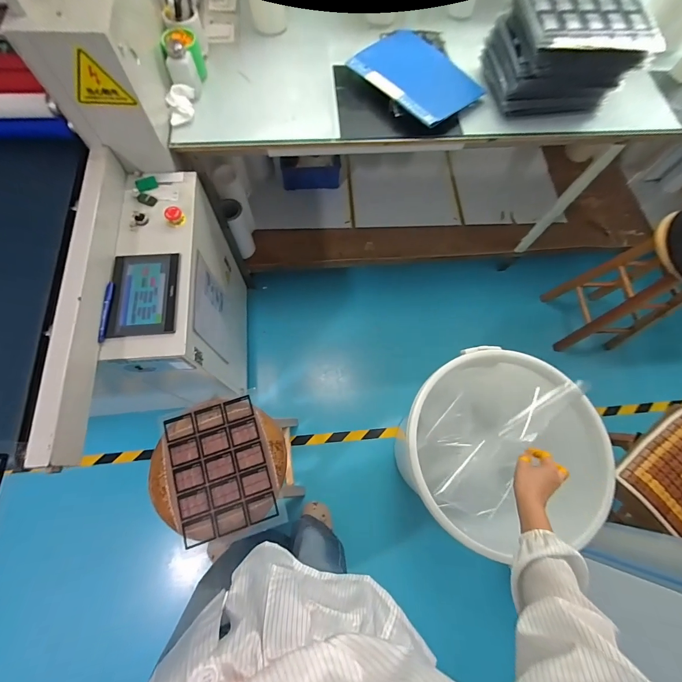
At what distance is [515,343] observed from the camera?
1627 millimetres

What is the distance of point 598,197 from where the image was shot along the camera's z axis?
1.561 meters

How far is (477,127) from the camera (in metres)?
0.948

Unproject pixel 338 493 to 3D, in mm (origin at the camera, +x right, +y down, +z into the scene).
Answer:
(-8, 631, 1364)

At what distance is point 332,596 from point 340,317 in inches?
49.14

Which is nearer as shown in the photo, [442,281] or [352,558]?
[352,558]

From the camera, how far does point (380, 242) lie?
1.562 meters

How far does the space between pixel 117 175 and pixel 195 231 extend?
0.234 metres

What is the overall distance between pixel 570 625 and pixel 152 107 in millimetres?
1167

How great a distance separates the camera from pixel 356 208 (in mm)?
2496

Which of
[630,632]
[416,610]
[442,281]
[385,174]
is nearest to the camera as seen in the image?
[630,632]

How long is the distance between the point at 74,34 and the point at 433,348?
148.7cm

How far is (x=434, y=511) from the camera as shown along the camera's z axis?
0.771 metres

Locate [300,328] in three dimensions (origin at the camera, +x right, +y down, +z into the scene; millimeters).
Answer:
(-197, -60, 1596)

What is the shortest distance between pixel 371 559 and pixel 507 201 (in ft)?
5.409

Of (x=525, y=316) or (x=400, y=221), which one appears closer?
(x=525, y=316)

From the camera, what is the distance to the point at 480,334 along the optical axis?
5.216 ft

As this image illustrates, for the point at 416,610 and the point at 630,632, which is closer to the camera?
the point at 630,632

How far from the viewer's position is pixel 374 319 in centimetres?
162.8

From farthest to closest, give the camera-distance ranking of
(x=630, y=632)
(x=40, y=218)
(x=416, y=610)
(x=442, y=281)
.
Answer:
(x=442, y=281) > (x=416, y=610) > (x=40, y=218) > (x=630, y=632)

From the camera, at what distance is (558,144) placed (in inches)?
62.23

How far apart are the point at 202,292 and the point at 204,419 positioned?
12.78 inches

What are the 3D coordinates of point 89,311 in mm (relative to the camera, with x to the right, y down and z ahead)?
(-517, -60, 678)
